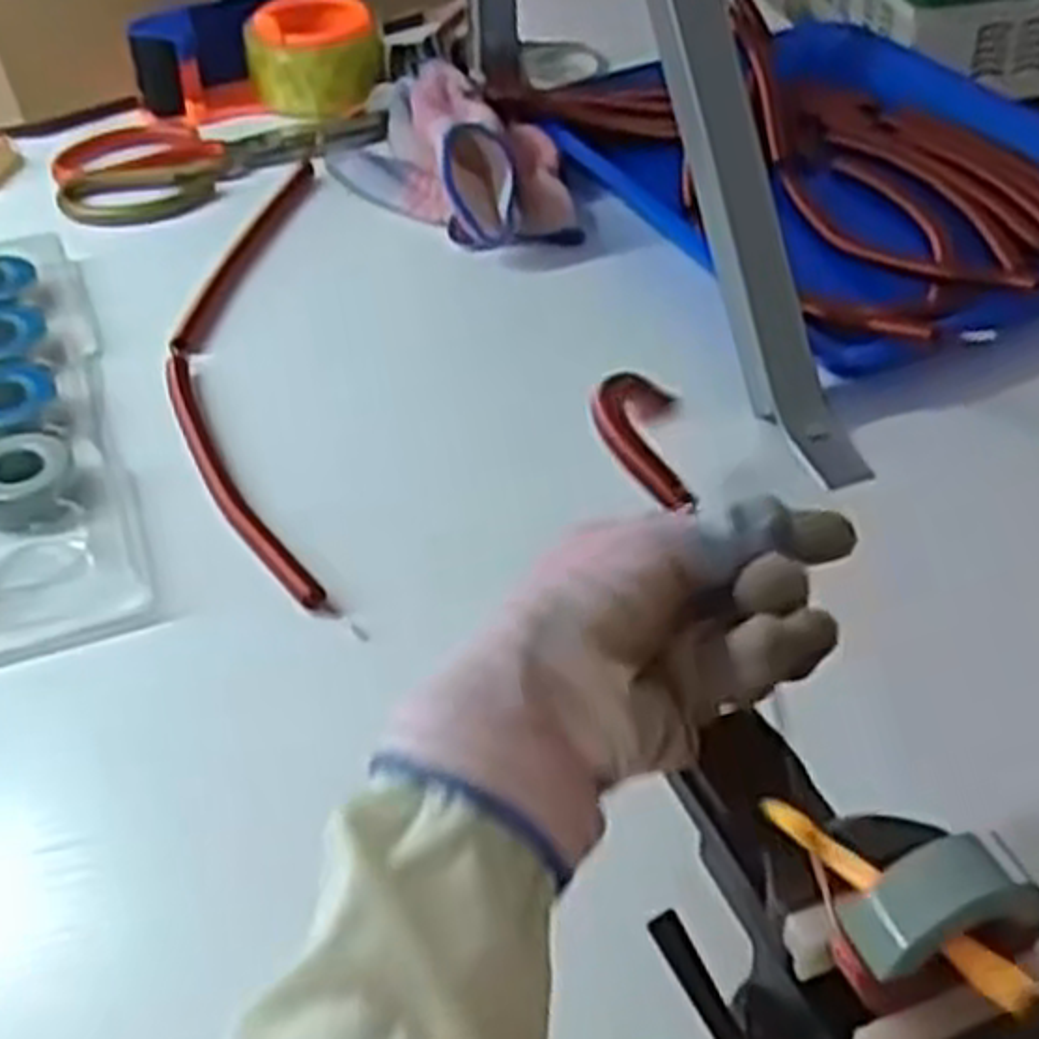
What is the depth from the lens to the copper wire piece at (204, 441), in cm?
68.5
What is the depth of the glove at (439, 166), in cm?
78.0
